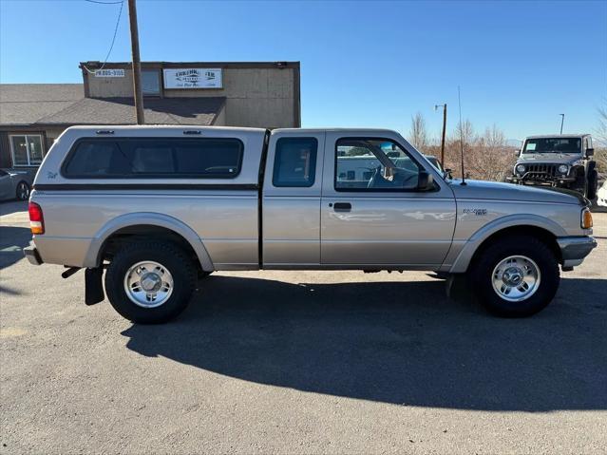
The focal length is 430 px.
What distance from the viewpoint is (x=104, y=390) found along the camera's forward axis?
125 inches

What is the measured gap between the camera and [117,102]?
22355 millimetres

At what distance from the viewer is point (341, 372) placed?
3392 mm

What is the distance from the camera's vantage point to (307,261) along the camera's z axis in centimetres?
444

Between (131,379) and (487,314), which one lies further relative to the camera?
(487,314)

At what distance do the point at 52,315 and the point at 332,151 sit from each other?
3530mm

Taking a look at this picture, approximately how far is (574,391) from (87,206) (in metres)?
4.45

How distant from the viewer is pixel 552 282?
14.4 feet

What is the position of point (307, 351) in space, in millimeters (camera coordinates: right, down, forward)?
(34, 1101, 3770)

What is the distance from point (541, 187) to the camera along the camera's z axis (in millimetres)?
5059

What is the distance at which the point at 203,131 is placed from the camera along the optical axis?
4.30 m

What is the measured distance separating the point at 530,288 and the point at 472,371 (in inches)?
62.8

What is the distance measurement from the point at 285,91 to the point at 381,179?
19.9 meters

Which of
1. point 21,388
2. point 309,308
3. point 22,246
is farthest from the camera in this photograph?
point 22,246

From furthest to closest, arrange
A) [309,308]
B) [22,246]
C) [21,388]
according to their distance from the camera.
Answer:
1. [22,246]
2. [309,308]
3. [21,388]

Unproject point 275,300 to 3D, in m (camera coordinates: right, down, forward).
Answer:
(-0.34, 0.88, 5.12)

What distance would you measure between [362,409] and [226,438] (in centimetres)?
92

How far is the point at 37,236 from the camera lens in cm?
425

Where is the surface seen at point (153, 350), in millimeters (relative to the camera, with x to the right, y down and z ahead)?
(-1349, 1110, 3832)

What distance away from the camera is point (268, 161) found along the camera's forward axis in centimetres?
430

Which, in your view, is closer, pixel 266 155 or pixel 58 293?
pixel 266 155

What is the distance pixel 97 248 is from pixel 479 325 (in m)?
3.91

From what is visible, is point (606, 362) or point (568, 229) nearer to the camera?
point (606, 362)
